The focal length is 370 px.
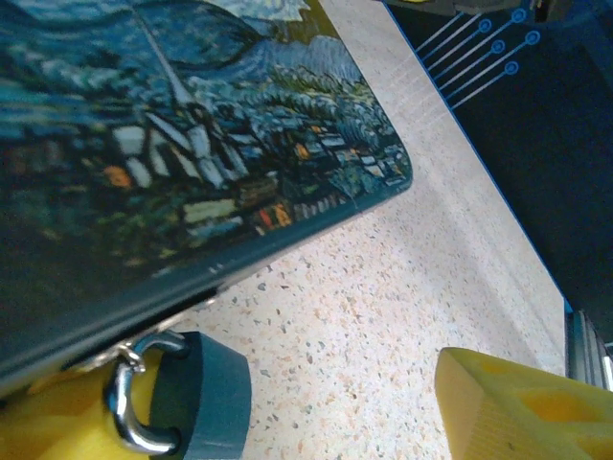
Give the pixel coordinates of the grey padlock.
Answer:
(206, 398)

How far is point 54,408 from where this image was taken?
0.063 m

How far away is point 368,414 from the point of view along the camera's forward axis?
0.156 meters

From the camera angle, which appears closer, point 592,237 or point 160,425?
point 160,425

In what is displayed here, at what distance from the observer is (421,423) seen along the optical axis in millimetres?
178

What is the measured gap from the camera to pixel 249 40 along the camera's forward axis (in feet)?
0.239

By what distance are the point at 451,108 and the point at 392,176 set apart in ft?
1.874

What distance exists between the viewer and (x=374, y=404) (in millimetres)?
162

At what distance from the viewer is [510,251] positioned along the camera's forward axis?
42.8 centimetres

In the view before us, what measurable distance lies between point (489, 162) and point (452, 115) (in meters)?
0.094

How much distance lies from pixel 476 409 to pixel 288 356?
82 mm

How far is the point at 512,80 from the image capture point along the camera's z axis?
53.8cm

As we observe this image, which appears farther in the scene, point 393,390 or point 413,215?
point 413,215

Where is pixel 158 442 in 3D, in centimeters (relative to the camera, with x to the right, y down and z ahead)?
(-2.8, 4.0, 7.0)

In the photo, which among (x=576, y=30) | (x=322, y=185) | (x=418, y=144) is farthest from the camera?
(x=576, y=30)

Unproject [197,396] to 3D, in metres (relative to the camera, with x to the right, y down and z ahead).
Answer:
(-0.023, 0.035, 0.078)

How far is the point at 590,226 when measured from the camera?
52.9 centimetres

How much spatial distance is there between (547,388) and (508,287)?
1.081ft
